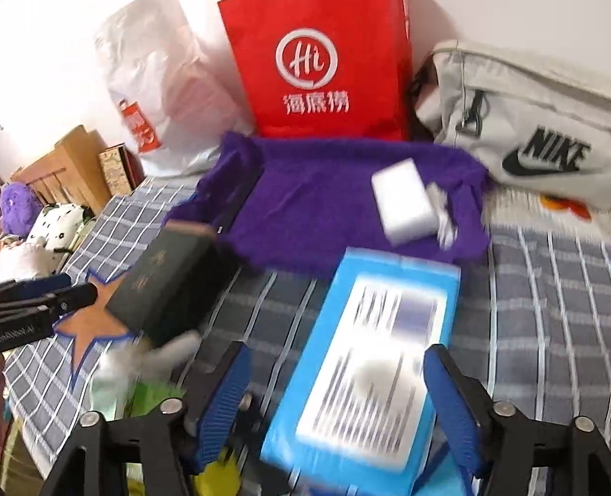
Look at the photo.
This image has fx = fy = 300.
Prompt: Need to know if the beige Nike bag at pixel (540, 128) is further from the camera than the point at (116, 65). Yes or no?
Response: no

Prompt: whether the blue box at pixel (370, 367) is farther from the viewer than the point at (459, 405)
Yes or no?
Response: yes

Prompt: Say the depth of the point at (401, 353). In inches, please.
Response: 6.4

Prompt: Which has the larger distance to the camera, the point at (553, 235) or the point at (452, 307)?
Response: point at (553, 235)

